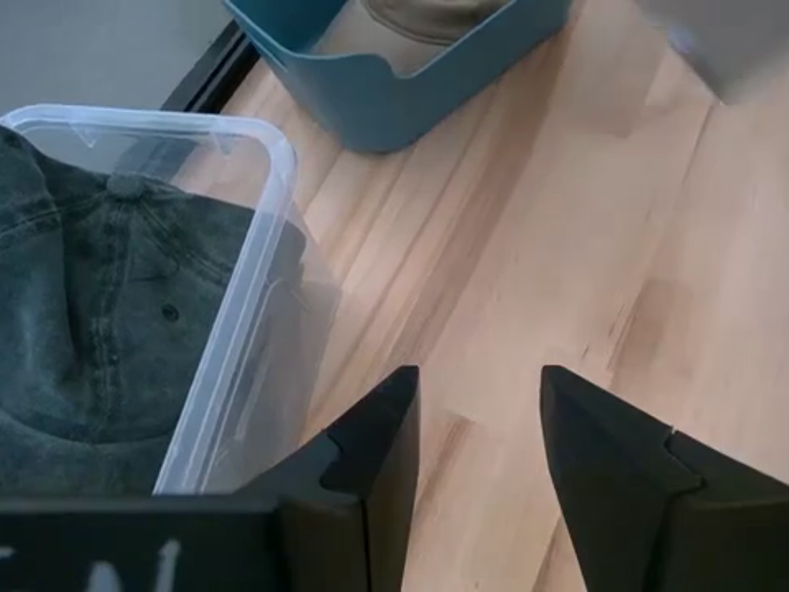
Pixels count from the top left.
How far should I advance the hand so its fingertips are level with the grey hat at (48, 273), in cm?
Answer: About 12 cm.
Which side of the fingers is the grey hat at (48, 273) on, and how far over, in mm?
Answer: 173 mm left.
